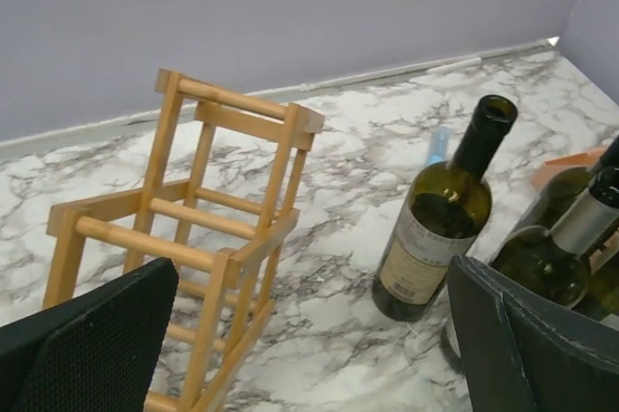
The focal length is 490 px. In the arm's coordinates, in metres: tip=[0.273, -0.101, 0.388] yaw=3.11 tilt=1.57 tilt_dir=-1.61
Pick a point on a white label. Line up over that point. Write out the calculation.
White label: pixel (419, 256)
Spot straight below the gripper: below the image
Offset right in the image ≈ 0.119 m
Offset up in the image ≈ 0.169 m
Image right, in the arm's axes = (cos(yaw), sin(yaw)) = (cos(3.11), sin(3.11)) = (-1.000, 0.032)
Image up, in the arm's axes = (-sin(yaw), cos(yaw)) = (-0.032, -1.000)
Move = offset right × image right + offset up × image up = 0.119 × (-1.000, 0.032) + 0.169 × (-0.032, -1.000) = (-0.124, -0.165) m
New position = tip + move = (0.273, -0.101) + (-0.124, -0.165) = (0.149, -0.266) m
Length of the move = √((-0.124)² + (-0.165)²) = 0.206 m
Already lined up (within 0.02 m)? 0.206 ≥ 0.02, so no
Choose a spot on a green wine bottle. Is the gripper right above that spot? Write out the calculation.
Green wine bottle: pixel (541, 257)
Spot straight below the gripper: below the image
Offset right in the image ≈ 0.191 m
Offset up in the image ≈ 0.126 m
Image right, in the arm's axes = (cos(yaw), sin(yaw)) = (cos(3.11), sin(3.11)) = (-1.000, 0.032)
Image up, in the arm's axes = (-sin(yaw), cos(yaw)) = (-0.032, -1.000)
Move = offset right × image right + offset up × image up = 0.191 × (-1.000, 0.032) + 0.126 × (-0.032, -1.000) = (-0.195, -0.120) m
New position = tip + move = (0.273, -0.101) + (-0.195, -0.120) = (0.078, -0.221) m
Length of the move = √((-0.195)² + (-0.120)²) = 0.229 m
Lined up (within 0.02 m)? 0.229 ≥ 0.02, so no
